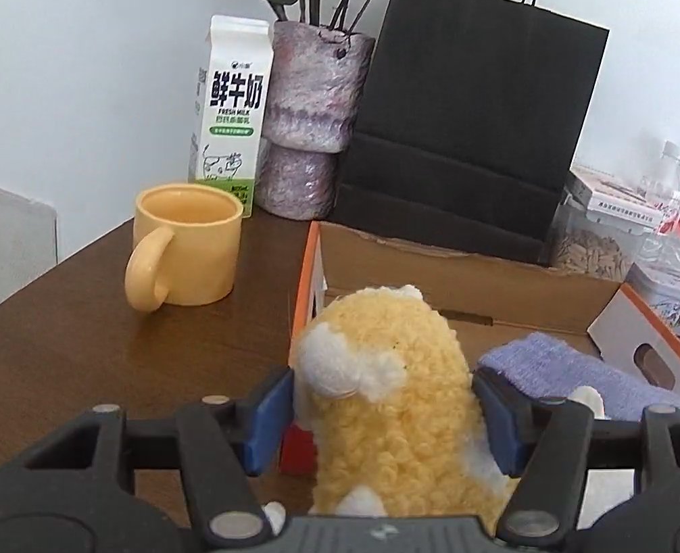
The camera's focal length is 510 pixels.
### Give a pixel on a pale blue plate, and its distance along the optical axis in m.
no pale blue plate in view

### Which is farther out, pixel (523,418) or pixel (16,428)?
pixel (16,428)

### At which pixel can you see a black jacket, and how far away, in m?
no black jacket in this image

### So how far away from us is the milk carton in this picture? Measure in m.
0.536

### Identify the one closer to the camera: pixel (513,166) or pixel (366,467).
pixel (366,467)

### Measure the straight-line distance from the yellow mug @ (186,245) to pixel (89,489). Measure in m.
0.339

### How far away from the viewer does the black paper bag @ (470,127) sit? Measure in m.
0.541

